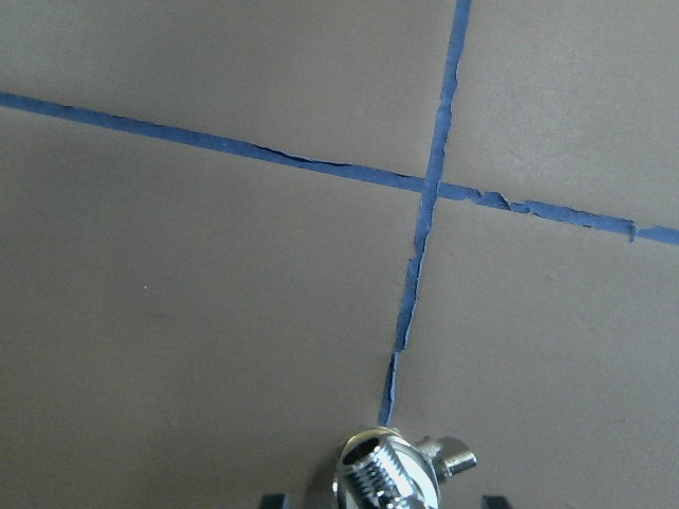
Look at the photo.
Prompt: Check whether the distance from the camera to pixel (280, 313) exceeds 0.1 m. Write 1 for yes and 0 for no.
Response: 1

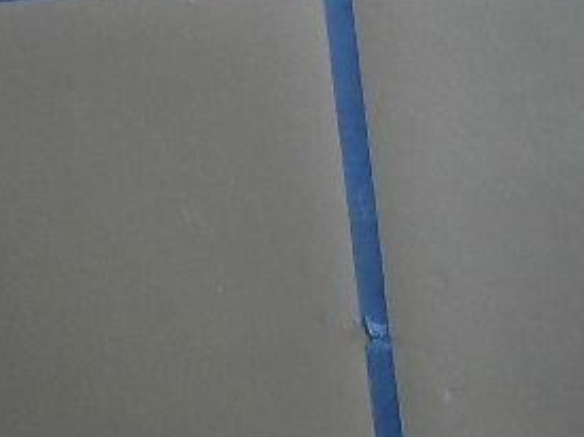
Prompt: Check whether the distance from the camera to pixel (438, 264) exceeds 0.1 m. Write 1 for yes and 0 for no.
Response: 1

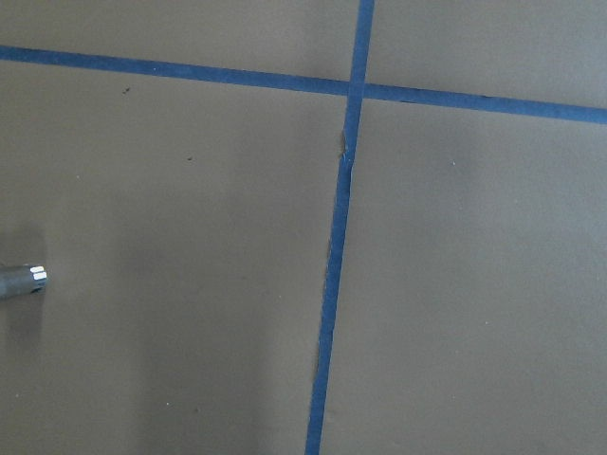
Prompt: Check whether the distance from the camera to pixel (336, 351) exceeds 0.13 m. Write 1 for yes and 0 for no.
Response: 1

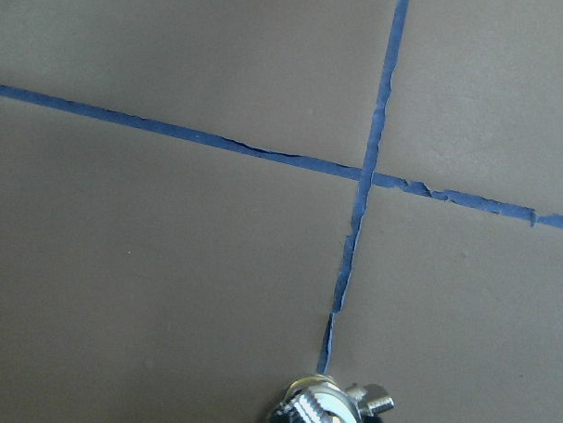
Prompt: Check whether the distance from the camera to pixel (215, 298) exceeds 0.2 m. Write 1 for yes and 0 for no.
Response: 1

